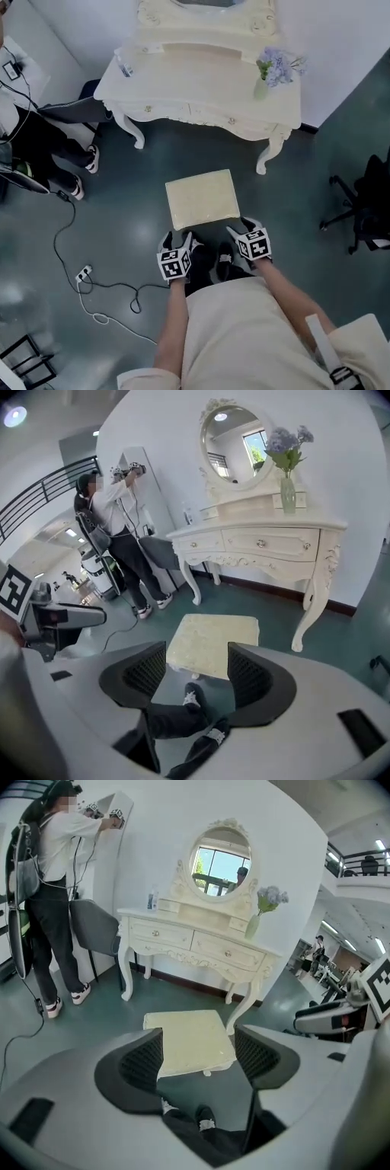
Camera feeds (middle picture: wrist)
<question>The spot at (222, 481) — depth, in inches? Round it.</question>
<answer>25 inches</answer>
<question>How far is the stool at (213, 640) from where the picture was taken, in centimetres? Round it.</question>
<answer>44 centimetres</answer>
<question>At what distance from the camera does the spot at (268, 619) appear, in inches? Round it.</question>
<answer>31 inches</answer>
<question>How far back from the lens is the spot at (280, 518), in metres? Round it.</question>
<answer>0.29 metres</answer>
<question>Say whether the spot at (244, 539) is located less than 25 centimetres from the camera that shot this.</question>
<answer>No</answer>
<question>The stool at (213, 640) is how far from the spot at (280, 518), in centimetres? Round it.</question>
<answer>51 centimetres</answer>
